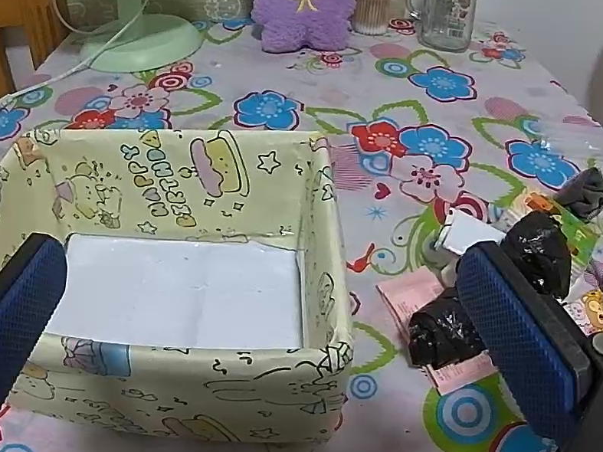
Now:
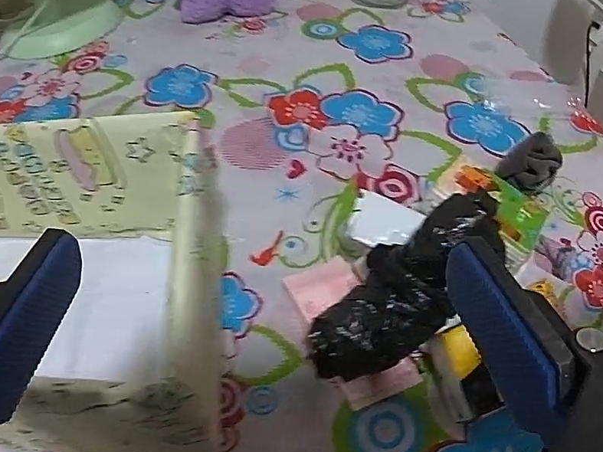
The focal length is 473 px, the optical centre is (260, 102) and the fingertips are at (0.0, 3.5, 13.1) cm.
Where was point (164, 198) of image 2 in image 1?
[282, 207]
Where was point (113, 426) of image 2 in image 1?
[264, 398]
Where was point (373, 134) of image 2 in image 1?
[446, 164]
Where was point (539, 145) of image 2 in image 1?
[592, 179]
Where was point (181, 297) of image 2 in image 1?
[337, 283]
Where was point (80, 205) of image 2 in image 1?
[201, 209]
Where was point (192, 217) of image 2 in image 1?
[335, 218]
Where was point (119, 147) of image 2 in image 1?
[249, 158]
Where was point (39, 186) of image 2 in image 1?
[164, 189]
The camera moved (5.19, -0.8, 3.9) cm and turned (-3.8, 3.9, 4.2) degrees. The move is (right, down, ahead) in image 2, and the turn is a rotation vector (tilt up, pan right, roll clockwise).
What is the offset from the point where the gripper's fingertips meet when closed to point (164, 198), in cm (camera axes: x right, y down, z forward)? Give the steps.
In image 1: (282, 207)
Lens distortion: small
With the camera's turn undone = (282, 207) rotated by (3.8, -3.9, -4.2) degrees = (256, 174)
Disparity in x = 256 - 164 = 92 px
Pixels from centre = 256 - 260 = -4 px
Depth = (focal length * move right - pixels from centre * move ahead) / disparity = (473 * 5.19 - (-4) * 3.9) / 92 = (2454.87 - (-15.6)) / 92 = 2470.47 / 92 = 26.9 cm
Right of the camera: about -5.6 cm
Down from the camera: about 5.6 cm
Offset = (right, down, depth) - fingertips = (-5.6, 5.6, 26.9) - (0.0, 3.5, 13.1) = (-5.6, 2.1, 13.8) cm
Between the fingers? no
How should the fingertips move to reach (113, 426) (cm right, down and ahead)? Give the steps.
In image 1: (264, 398)
Lens distortion: too large to triangulate
Estimated depth: about 12.7 cm
Right of the camera: about -5.0 cm
Down from the camera: about 11.0 cm
Offset = (right, down, depth) - fingertips = (-5.0, 11.0, 12.7) - (0.0, 3.5, 13.1) = (-5.0, 7.5, -0.4) cm
Between the fingers? no
